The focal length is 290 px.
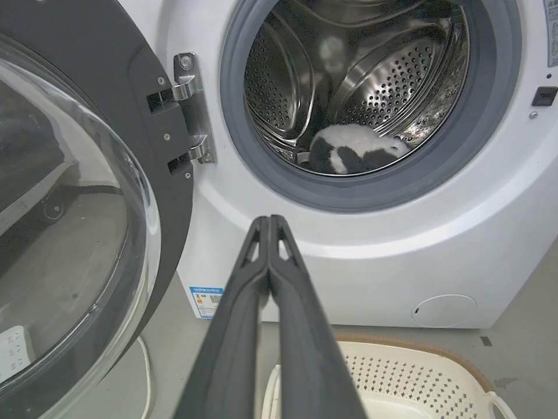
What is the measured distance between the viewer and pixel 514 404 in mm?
493

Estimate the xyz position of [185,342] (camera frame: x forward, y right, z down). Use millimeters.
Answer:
(613, -205, 289)

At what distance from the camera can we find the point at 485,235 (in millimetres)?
423

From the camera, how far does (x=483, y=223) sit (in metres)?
0.410

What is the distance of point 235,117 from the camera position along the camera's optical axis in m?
0.360

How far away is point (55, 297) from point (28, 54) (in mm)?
227

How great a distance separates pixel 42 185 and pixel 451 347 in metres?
0.709

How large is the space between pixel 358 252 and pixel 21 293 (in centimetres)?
43.2

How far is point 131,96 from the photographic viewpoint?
0.258 meters

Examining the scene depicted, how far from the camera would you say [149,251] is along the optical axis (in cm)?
24.4

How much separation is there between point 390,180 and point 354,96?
279 mm

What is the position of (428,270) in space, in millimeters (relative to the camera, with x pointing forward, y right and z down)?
(478, 244, 101)

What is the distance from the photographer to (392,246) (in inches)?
18.20

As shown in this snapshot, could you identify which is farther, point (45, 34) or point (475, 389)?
point (475, 389)

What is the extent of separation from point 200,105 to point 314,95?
0.403 m

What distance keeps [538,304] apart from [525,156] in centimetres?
47.3

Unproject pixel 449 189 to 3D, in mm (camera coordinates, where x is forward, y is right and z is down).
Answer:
(404, 237, -28)

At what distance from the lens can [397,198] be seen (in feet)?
1.374

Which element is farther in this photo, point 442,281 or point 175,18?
point 442,281

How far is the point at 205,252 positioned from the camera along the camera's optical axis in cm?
48.9

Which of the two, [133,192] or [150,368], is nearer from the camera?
[133,192]

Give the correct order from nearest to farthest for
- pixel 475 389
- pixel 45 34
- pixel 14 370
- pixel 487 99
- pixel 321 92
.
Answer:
pixel 45 34, pixel 14 370, pixel 487 99, pixel 475 389, pixel 321 92

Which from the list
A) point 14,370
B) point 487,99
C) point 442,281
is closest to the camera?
point 14,370
